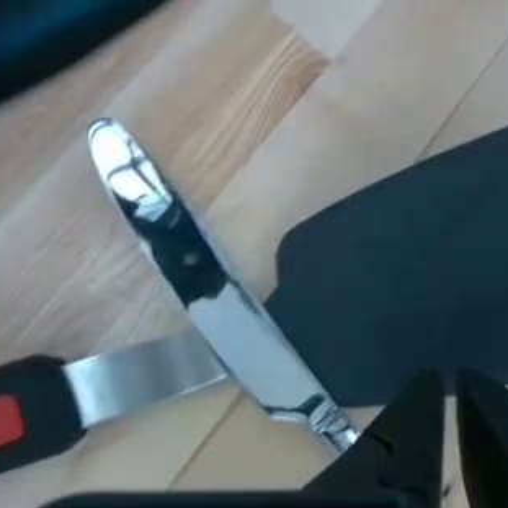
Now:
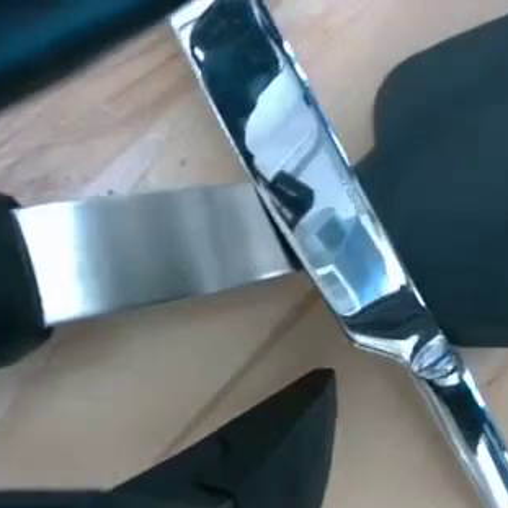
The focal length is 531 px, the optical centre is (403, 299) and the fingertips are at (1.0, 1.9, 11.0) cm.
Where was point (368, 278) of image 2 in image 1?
[278, 374]
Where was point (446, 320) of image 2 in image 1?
[338, 394]
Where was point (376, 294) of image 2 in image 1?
[285, 384]
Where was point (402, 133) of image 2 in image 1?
[296, 274]
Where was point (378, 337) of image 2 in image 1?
[287, 410]
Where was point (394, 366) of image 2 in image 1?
[298, 427]
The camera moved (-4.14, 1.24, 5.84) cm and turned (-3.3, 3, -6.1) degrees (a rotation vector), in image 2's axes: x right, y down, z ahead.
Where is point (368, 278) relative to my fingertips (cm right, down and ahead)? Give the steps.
In image 1: (278, 374)
Lens distortion: small
Without the rotation = (278, 374) rotated by (3.3, -3, 6.1) degrees = (243, 329)
Disparity in x = 243 - 368 = -125 px
Pixels from centre = 243 - 403 = -160 px
Depth = (focal length · move right - pixels from centre · move ahead) / disparity = (531 · (-4.14) - (-160) · 5.84) / (-125) = (-2198.34 - (-934.4)) / (-125) = -1263.94 / (-125) = 10.1 cm
Right of the camera = (x - centre x) · depth / focal length = (368 - 403) · 10.1 / 531 = -0.7 cm
Down from the camera = (y - centre y) · depth / focal length = (278 - 299) · 10.1 / 531 = -0.4 cm
From the fingertips = (right, down, depth) - fingertips = (-0.7, -0.4, 10.1) - (1.0, 1.9, 11.0) = (-1.7, -2.3, -0.9) cm
Is that point where the fingertips would close? no
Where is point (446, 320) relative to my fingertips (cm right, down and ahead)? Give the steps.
In image 1: (338, 394)
Lens distortion: small
Without the rotation = (338, 394) rotated by (3.3, -3, 6.1) degrees = (302, 355)
Disparity in x = 302 - 446 = -144 px
Pixels from centre = 302 - 403 = -101 px
Depth = (focal length · move right - pixels from centre · move ahead) / disparity = (531 · (-4.14) - (-101) · 5.84) / (-144) = (-2198.34 - (-589.84)) / (-144) = -1608.5 / (-144) = 11.2 cm
Right of the camera = (x - centre x) · depth / focal length = (446 - 403) · 11.2 / 531 = 0.9 cm
Down from the camera = (y - centre y) · depth / focal length = (320 - 299) · 11.2 / 531 = 0.4 cm
From the fingertips = (right, down, depth) - fingertips = (0.9, 0.4, 11.2) - (1.0, 1.9, 11.0) = (-0.1, -1.5, 0.2) cm
Is that point where the fingertips would close? maybe
